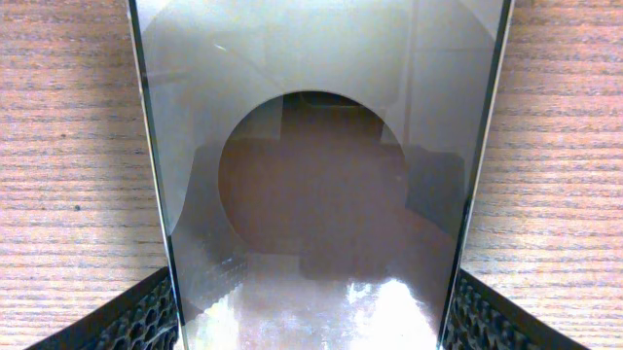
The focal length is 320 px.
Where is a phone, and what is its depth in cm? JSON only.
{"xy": [318, 97], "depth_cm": 7.2}
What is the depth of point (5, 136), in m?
0.084
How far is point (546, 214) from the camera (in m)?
0.089
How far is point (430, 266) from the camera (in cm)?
8.6
